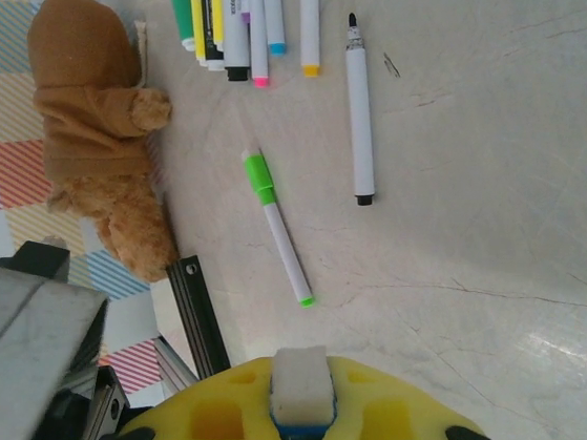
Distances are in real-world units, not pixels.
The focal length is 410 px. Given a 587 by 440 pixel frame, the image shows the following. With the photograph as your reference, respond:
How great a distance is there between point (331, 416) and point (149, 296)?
672mm

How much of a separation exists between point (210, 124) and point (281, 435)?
310 mm

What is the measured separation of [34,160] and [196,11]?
39.9cm

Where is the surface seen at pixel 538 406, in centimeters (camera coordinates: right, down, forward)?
(9.5, 7.3, 15.8)

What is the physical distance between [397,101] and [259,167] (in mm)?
119

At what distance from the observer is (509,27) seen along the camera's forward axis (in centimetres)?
13.9

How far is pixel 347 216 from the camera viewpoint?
0.227 metres

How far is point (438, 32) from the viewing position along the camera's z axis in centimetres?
16.1

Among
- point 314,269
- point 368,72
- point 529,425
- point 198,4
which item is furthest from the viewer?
point 198,4

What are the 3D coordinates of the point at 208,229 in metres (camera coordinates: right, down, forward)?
(-0.081, 0.009, 0.395)

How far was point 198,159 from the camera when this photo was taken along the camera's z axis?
0.379 metres

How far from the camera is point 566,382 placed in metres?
0.148

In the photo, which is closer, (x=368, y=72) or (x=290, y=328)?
(x=368, y=72)

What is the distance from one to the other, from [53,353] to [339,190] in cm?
18.0

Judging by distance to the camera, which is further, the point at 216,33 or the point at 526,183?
the point at 216,33

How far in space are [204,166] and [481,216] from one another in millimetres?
264

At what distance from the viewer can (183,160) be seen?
0.409 m

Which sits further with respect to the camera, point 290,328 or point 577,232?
point 290,328

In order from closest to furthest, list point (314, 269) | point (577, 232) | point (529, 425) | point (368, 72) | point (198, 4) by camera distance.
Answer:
point (577, 232)
point (529, 425)
point (368, 72)
point (314, 269)
point (198, 4)

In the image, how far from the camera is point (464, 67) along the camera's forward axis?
155 mm

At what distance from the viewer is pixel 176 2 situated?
1.021 ft

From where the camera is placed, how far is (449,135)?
0.545 feet

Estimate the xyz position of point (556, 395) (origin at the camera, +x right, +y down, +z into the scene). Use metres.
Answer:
(0.098, 0.066, 0.152)
